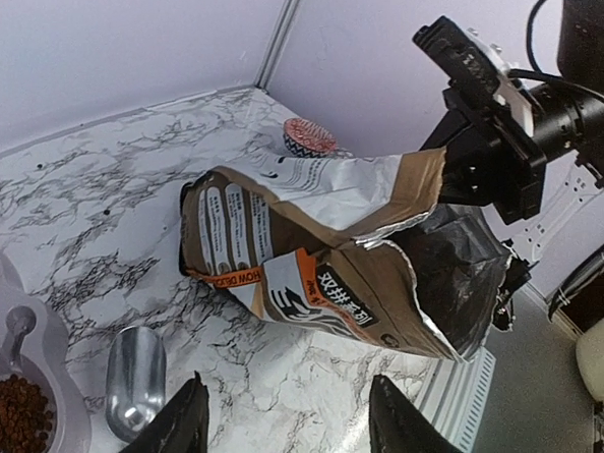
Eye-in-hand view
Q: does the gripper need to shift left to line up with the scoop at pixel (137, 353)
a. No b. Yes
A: b
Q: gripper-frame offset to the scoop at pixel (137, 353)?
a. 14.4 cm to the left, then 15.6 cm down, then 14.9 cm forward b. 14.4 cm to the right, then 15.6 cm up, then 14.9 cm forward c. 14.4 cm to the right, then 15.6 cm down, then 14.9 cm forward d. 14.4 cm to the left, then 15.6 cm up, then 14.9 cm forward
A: a
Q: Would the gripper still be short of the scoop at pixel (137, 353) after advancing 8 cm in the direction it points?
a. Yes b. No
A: a
